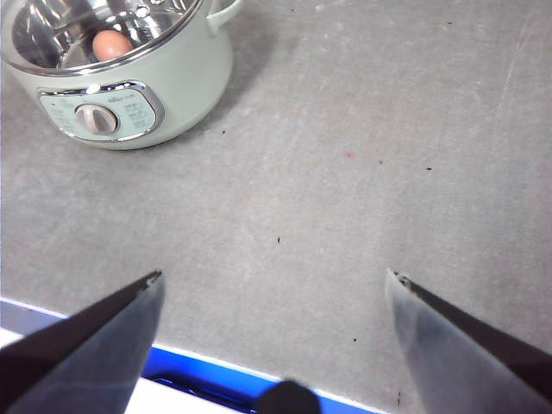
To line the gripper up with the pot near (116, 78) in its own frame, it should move 155 mm to the left and 52 mm up.
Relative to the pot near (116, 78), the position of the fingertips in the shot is lower.
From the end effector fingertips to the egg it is 431 mm.
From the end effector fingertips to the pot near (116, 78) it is 316 mm.
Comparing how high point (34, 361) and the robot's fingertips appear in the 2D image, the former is lower.
